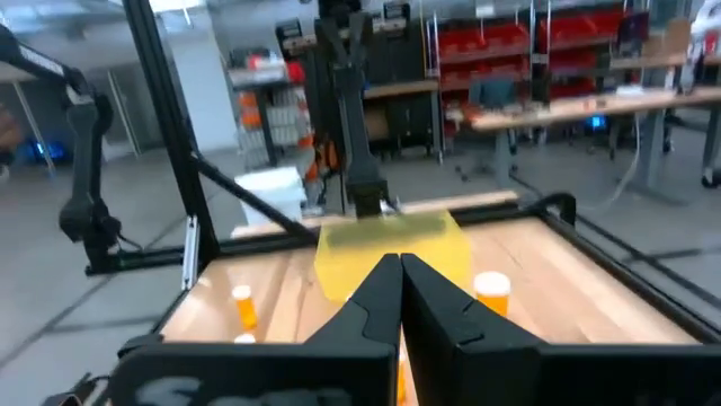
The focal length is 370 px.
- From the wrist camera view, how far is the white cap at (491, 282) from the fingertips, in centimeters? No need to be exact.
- 40 cm
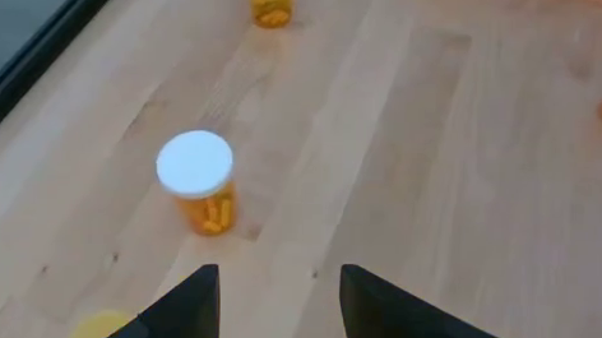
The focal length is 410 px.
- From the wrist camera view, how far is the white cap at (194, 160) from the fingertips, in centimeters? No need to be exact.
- 14 cm
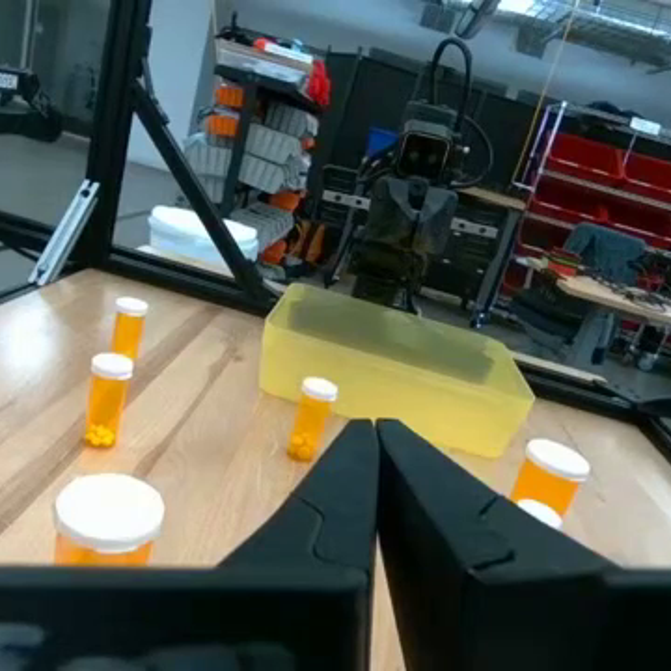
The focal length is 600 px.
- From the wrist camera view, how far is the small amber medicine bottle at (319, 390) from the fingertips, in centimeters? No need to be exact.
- 34 cm
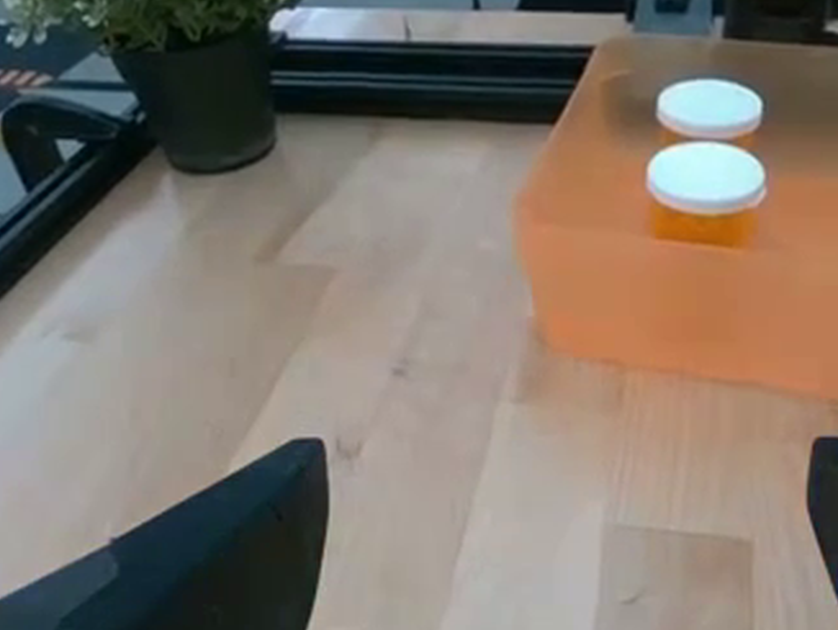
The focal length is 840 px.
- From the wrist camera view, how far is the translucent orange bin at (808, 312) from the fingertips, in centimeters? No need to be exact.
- 20 cm
